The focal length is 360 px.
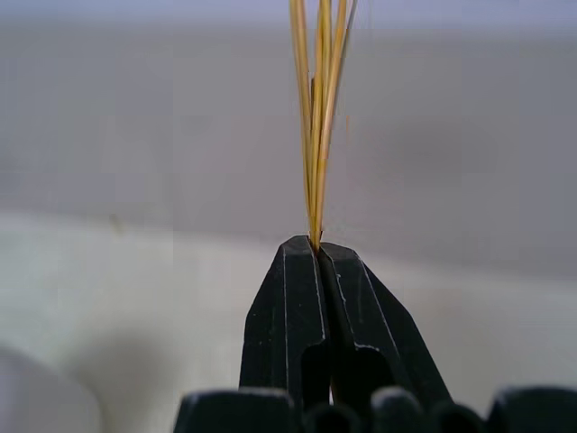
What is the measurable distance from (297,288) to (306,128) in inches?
1.61

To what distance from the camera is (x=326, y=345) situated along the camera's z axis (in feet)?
0.200

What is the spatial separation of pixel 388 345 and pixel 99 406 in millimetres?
211

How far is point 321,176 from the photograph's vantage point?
0.269 ft

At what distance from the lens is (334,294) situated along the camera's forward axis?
70 mm

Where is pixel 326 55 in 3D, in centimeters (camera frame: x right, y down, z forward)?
(1.0, -3.8, 8.6)

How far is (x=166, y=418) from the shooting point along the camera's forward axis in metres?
0.201

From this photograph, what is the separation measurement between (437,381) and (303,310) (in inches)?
0.98

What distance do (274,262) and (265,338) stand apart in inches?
0.81

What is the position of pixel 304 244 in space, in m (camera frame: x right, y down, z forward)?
(0.005, 0.007, 0.085)

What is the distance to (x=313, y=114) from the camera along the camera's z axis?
3.37 inches

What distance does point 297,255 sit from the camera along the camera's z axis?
79mm

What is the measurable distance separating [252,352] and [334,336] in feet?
0.051

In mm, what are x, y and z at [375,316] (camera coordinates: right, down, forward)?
(17, 19, 65)

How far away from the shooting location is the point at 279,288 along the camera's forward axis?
70 mm

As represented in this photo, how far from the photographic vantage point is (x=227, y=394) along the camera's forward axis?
0.049 metres

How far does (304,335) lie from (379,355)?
1.3 cm

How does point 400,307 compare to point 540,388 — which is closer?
point 540,388

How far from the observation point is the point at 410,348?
0.061 metres
